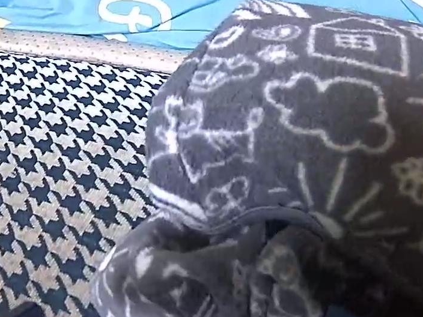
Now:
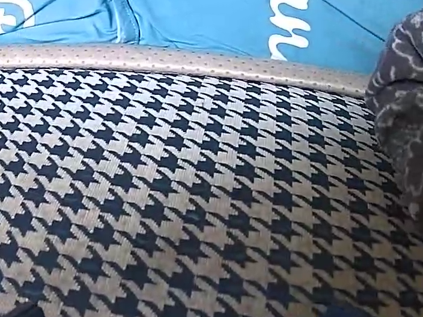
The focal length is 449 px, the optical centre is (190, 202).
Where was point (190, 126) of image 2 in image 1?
hidden
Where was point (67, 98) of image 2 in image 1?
hidden
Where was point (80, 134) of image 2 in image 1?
hidden
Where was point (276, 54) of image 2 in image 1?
hidden
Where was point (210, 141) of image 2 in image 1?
hidden
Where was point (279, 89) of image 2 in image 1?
hidden
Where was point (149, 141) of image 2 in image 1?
hidden
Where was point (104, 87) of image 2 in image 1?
hidden
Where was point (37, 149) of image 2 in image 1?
hidden
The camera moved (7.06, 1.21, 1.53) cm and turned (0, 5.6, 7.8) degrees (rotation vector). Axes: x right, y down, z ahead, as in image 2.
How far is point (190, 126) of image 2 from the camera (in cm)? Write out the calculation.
Match in image 1: hidden, so can't triangulate
Depth by eye ≈ 32.0 cm
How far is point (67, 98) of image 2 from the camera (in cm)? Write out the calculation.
Match in image 1: hidden, so can't triangulate
Depth by eye ≈ 34.5 cm
